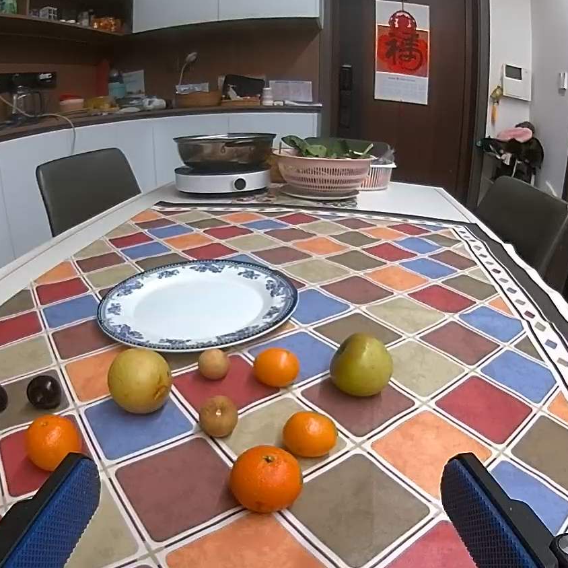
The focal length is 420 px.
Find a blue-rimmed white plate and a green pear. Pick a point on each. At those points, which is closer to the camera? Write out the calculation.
Blue-rimmed white plate: pixel (198, 304), depth: about 45.9 cm
Green pear: pixel (359, 362), depth: about 30.1 cm
Compare the depths: 30.1 < 45.9
Closer: green pear
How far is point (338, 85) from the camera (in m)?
2.17
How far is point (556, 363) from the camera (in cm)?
35.9
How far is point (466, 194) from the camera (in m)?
2.23
